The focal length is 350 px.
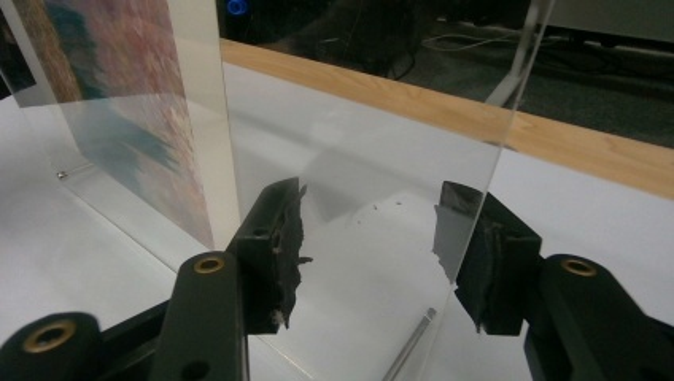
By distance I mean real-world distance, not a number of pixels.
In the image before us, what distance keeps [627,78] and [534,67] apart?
0.372m

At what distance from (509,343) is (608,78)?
6.061ft

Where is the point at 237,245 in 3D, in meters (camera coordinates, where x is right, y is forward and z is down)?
(-0.021, 0.075, 0.012)

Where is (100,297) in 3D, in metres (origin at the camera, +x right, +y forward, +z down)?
(-0.156, 0.227, 0.071)

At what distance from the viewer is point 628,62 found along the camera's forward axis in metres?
1.573

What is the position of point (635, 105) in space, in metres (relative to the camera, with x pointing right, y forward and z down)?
(1.206, 1.385, -0.342)

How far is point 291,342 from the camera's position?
195 mm

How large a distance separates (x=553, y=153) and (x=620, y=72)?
1.709 m

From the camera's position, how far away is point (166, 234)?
261mm

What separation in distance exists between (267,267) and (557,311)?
5.6 cm

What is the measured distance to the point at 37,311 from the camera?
0.223m

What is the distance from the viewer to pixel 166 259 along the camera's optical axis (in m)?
0.244

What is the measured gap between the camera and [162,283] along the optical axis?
230mm

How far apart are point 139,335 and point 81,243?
0.825 ft

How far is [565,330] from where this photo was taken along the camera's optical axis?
57 millimetres

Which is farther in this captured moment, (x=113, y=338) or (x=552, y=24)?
(x=552, y=24)

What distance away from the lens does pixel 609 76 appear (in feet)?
5.051

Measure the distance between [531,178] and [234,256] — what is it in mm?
265

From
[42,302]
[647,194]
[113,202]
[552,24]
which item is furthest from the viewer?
[552,24]

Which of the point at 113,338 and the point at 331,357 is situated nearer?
the point at 113,338

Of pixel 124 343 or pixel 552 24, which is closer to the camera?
pixel 124 343

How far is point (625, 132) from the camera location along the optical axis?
127.9 cm

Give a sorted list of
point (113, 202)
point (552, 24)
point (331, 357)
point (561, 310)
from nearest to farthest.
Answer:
point (561, 310), point (331, 357), point (113, 202), point (552, 24)
